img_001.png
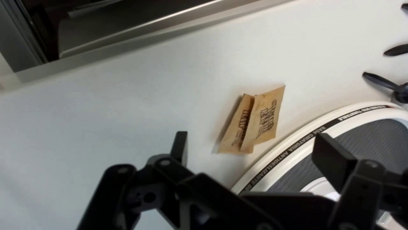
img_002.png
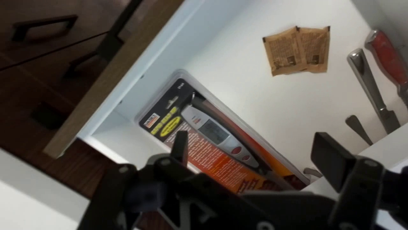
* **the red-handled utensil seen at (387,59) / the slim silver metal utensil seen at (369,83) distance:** 3.9 cm
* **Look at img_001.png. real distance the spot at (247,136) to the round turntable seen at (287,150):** 5.2 cm
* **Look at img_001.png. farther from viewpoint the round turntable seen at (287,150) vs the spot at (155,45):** the round turntable seen at (287,150)
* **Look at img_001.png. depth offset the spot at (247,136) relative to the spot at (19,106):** 8.2 cm
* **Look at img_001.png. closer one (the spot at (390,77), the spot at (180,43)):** the spot at (180,43)
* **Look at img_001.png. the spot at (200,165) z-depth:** 23.0 cm
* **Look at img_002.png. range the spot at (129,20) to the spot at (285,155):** 32.9 cm
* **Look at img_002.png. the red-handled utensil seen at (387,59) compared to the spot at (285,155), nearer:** the red-handled utensil seen at (387,59)
